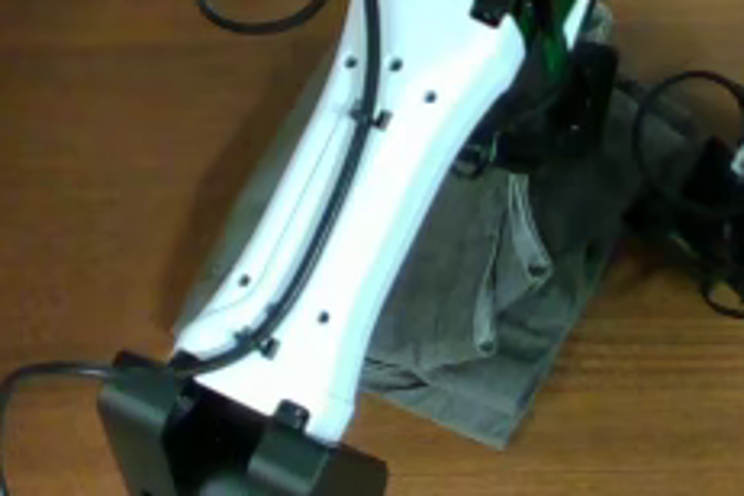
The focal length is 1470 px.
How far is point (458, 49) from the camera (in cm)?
55.0
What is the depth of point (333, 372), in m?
0.545
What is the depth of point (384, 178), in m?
0.548
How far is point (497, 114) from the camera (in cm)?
69.8
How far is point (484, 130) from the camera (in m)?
0.724
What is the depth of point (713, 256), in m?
0.904
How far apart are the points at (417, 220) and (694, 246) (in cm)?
34.7
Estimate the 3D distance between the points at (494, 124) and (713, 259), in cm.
24.2
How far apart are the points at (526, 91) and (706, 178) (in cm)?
24.7
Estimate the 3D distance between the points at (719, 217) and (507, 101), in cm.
24.4
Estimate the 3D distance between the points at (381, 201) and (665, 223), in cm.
36.6
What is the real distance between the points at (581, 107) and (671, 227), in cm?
17.3
